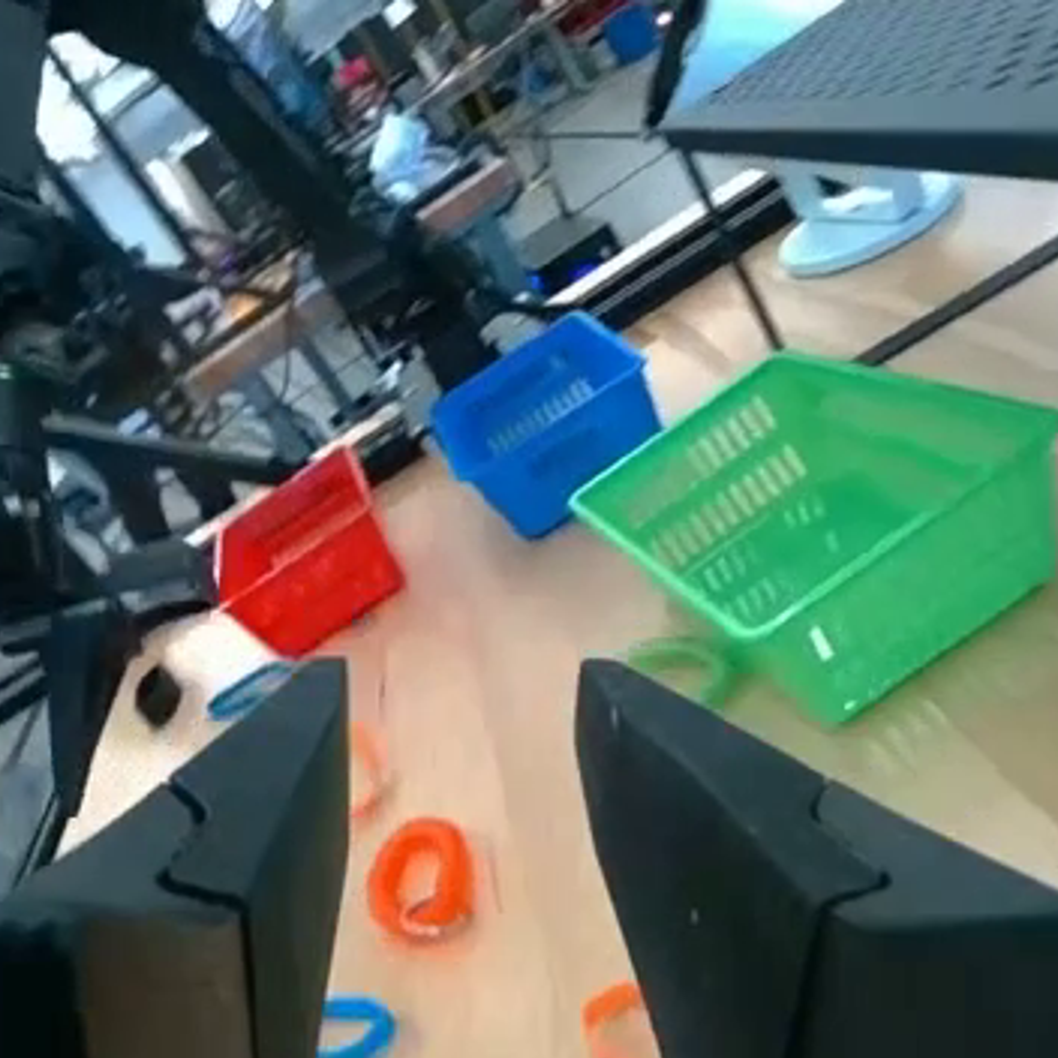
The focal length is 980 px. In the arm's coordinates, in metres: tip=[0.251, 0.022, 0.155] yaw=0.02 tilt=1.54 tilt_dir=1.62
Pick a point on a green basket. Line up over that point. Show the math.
Green basket: at (840, 506)
Spot straight below the gripper: below the picture
Error right in the picture ~ 0.098 m
Error up in the picture ~ 0.275 m
Picture right, in the arm's axes = (cos(yaw), sin(yaw)) = (cos(0.02), sin(0.02)) = (1.000, 0.020)
Picture up, in the arm's axes = (-sin(yaw), cos(yaw)) = (-0.020, 1.000)
Move = error right * picture right + error up * picture up = 0.098 * (1.000, 0.020) + 0.275 * (-0.020, 1.000) = (0.092, 0.277) m
Target = tip + move = (0.251, 0.022) + (0.092, 0.277) = (0.343, 0.299) m
Length of the move = sqrt(0.092**2 + 0.277**2) = 0.292 m
Lined up before moving (within 0.02 m)? 0.292 >= 0.02, so no
